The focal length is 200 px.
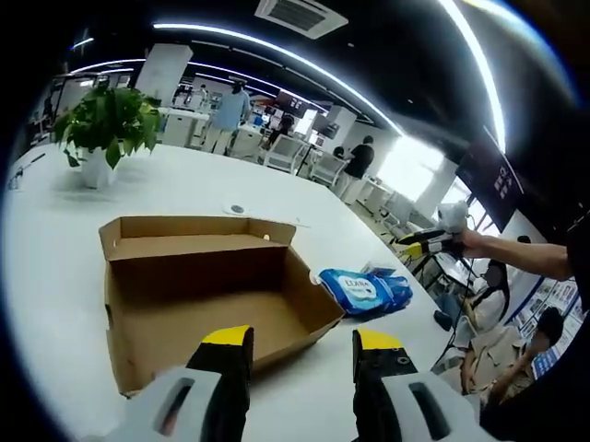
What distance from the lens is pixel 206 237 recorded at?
0.353 m

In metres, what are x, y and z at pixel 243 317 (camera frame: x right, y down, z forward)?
(-0.093, 0.121, 0.277)

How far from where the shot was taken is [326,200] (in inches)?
39.86

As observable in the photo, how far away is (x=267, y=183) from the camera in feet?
2.690

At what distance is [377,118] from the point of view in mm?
4276

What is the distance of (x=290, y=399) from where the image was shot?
0.648 ft

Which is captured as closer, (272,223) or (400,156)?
(272,223)

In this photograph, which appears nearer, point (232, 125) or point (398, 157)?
point (232, 125)

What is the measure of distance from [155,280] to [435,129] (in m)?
4.847

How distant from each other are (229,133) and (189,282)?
2.669 meters

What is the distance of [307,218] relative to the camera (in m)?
0.699

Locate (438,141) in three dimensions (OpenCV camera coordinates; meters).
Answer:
(3.182, -2.335, 3.328)

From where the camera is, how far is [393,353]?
0.074 metres

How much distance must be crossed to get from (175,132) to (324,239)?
2908 mm

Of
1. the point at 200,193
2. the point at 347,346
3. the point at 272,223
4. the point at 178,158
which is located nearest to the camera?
the point at 347,346

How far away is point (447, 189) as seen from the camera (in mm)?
3415

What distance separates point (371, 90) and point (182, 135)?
152.99 inches

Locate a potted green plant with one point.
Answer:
[105, 124]

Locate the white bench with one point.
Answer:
(56,249)
